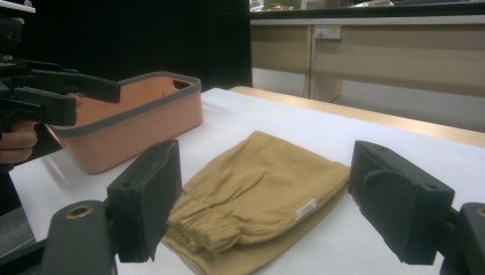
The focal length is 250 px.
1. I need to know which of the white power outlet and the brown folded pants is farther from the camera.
the white power outlet
